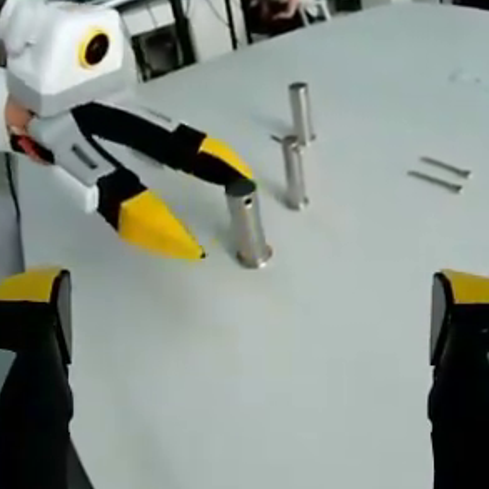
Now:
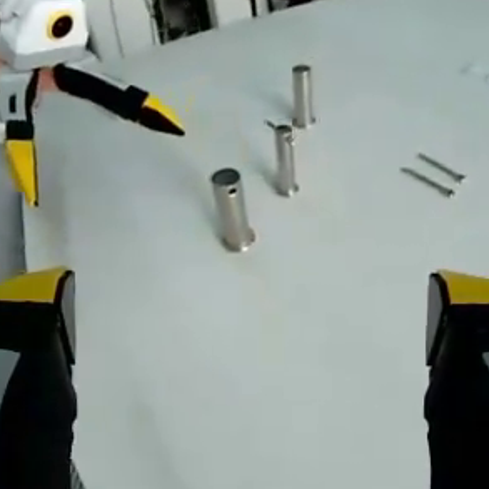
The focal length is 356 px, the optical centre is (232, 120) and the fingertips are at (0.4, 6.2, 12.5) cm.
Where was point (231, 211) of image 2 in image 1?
[246, 223]
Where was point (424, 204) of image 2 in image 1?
[432, 202]
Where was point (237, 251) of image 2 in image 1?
[254, 267]
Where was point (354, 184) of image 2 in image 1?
[362, 191]
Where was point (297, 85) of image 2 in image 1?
[295, 103]
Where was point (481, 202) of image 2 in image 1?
[487, 195]
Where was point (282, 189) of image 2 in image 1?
[293, 203]
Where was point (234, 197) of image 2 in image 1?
[249, 209]
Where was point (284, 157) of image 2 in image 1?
[293, 170]
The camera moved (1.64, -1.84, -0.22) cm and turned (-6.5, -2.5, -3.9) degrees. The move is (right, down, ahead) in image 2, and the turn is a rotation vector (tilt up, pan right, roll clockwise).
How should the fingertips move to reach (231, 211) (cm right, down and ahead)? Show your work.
In image 1: (246, 223)
Lens distortion: small
Corrected for the turn = (246, 223) rotated by (6.5, 2.5, 3.9) degrees = (256, 182)
Shift in y = 182 − 211 = -29 px
Pixels from centre = 182 − 120 = 62 px
Depth = (focal length × move down − pixels from centre × move ahead) / shift = (356 × (-1.84) − 62 × (-0.22)) / (-29) = (-655.04 − (-13.64)) / (-29) = -641.4 / (-29) = 22.1 cm
Right of the camera ≈ -0.1 cm
Down from the camera ≈ 5.8 cm
From the fingertips = (right, down, depth) − fingertips = (-0.1, 5.8, 22.1) − (0.4, 6.2, 12.5) = (-0.5, -0.4, 9.6) cm
Between the fingers? no
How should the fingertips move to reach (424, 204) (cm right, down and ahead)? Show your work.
In image 1: (432, 202)
Lens distortion: too large to triangulate
Depth ≈ 25.1 cm
Right of the camera ≈ 15.5 cm
Down from the camera ≈ 6.8 cm
From the fingertips = (right, down, depth) − fingertips = (15.5, 6.8, 25.1) − (0.4, 6.2, 12.5) = (15.1, 0.6, 12.6) cm
Between the fingers? no
